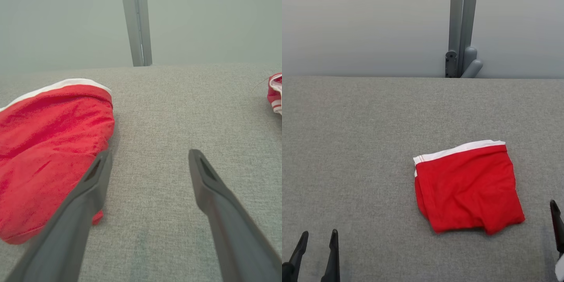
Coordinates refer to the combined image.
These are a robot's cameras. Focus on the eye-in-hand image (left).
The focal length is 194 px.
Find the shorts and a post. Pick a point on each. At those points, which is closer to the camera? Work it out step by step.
Shorts: pixel (25, 156), depth: about 17.1 cm
Post: pixel (137, 31), depth: about 63.5 cm
Comparison: 17.1 < 63.5
Answer: shorts
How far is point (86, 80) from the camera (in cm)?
22.4
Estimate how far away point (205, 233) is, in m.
0.152
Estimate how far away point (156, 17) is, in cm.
60.1
